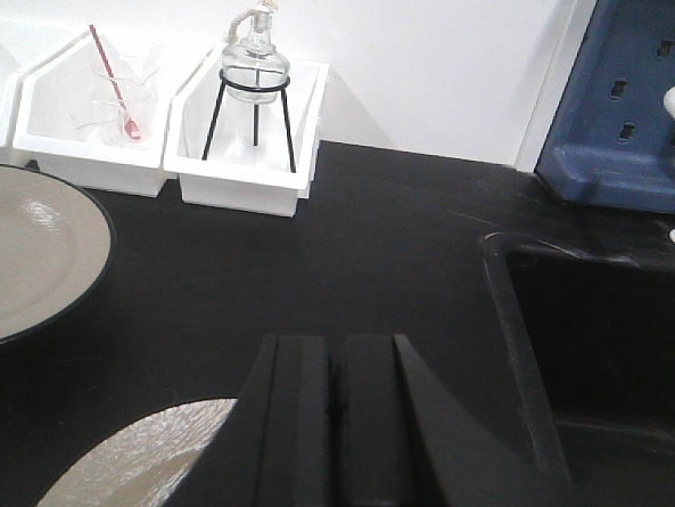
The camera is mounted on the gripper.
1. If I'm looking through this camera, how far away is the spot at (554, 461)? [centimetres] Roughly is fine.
~43 centimetres.
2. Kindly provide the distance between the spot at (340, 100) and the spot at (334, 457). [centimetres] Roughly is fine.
~74 centimetres.
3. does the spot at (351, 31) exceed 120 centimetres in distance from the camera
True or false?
False.
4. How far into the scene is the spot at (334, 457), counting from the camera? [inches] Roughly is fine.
~3 inches.
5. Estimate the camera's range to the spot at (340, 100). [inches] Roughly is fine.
~31 inches.
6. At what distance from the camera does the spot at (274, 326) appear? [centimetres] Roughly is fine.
~51 centimetres.
